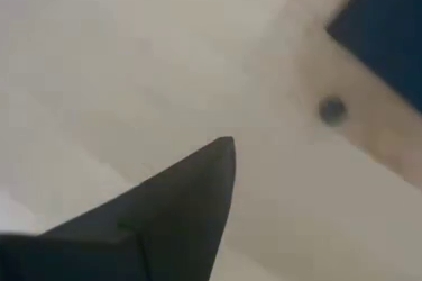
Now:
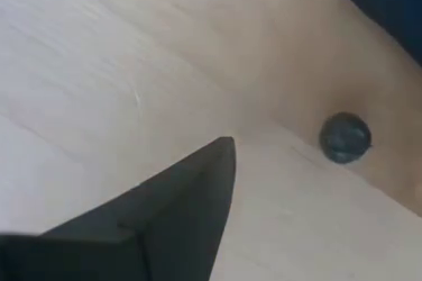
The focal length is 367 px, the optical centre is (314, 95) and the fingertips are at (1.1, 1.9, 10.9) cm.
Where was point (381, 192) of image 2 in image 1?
[355, 148]
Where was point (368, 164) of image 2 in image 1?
[346, 128]
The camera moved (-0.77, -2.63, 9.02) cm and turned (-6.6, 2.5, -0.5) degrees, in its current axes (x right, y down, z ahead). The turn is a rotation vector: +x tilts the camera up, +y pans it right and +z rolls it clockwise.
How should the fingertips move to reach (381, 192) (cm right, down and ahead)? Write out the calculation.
In image 1: (355, 148)
Lens distortion: small
Without the rotation = (355, 148) rotated by (6.6, -2.5, 0.5) degrees = (338, 106)
Shift in y = 106 − 192 = -86 px
Pixels from centre = 106 − 95 = 11 px
Depth = (focal length × move down − pixels from centre × move ahead) / shift = (367 × (-2.63) − 11 × 9.02) / (-86) = (-965.21 − 99.22) / (-86) = -1064.43 / (-86) = 12.4 cm
Right of the camera = (x − centre x) × depth / focal length = (381 − 314) × 12.4 / 367 = 2.3 cm
Down from the camera = (y − centre y) × depth / focal length = (192 − 95) × 12.4 / 367 = 3.3 cm
From the fingertips = (right, down, depth) − fingertips = (2.3, 3.3, 12.4) − (1.1, 1.9, 10.9) = (1.2, 1.4, 1.5) cm
Between the fingers? no
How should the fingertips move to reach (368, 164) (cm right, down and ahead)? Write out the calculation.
In image 1: (346, 128)
Lens distortion: small
Without the rotation = (346, 128) rotated by (6.6, -2.5, 0.5) degrees = (330, 86)
Shift in y = 86 − 164 = -78 px
Pixels from centre = 86 − 95 = -9 px
Depth = (focal length × move down − pixels from centre × move ahead) / shift = (367 × (-2.63) − (-9) × 9.02) / (-78) = (-965.21 − (-81.18)) / (-78) = -884.03 / (-78) = 11.3 cm
Right of the camera = (x − centre x) × depth / focal length = (368 − 314) × 11.3 / 367 = 1.7 cm
Down from the camera = (y − centre y) × depth / focal length = (164 − 95) × 11.3 / 367 = 2.1 cm
From the fingertips = (right, down, depth) − fingertips = (1.7, 2.1, 11.3) − (1.1, 1.9, 10.9) = (0.6, 0.2, 0.4) cm
Between the fingers? yes
